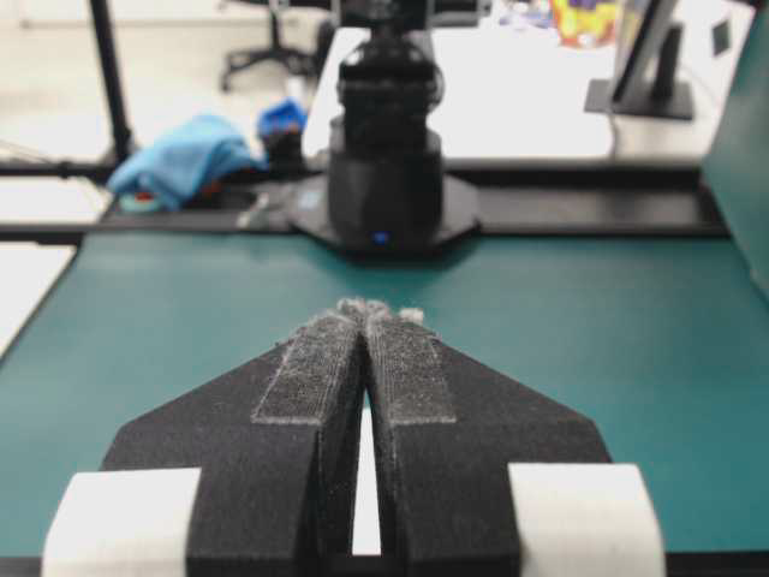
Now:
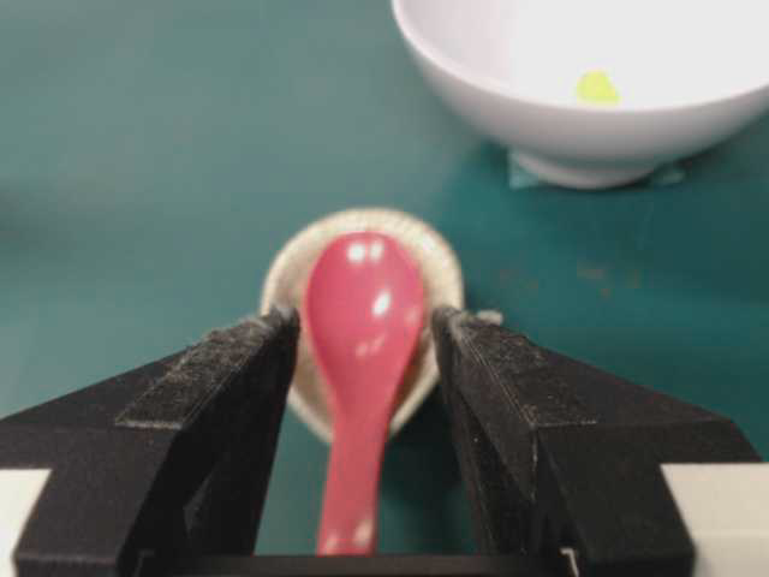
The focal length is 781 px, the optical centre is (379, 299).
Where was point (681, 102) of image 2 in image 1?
out of view
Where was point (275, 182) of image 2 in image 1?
out of view
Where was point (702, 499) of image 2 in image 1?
on the gripper
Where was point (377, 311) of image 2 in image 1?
out of view
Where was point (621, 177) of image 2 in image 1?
out of view
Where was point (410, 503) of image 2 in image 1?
out of view
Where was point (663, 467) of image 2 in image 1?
on the gripper
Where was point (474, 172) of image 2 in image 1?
out of view
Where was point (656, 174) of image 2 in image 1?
out of view
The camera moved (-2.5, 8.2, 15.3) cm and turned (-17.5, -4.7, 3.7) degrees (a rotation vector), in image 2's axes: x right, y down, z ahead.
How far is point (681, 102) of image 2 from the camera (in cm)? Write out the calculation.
In image 1: out of view, so can't triangulate
Depth ≈ 22.8 cm
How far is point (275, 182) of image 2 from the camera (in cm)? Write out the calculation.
In image 1: out of view, so can't triangulate
Depth ≈ 32.7 cm
